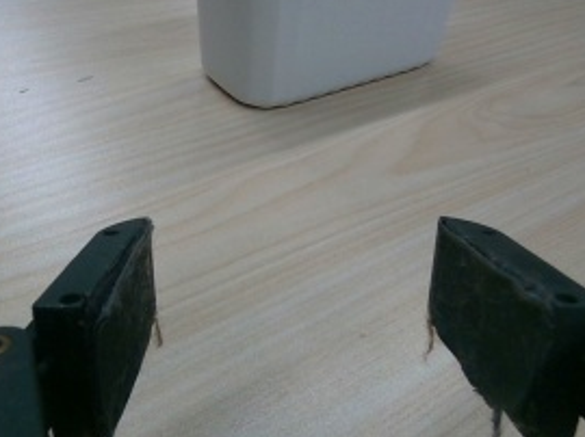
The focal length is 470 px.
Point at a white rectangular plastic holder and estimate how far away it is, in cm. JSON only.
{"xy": [321, 22], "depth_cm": 22.5}
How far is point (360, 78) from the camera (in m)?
0.264
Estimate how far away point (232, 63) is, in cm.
23.7
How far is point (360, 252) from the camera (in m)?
0.172
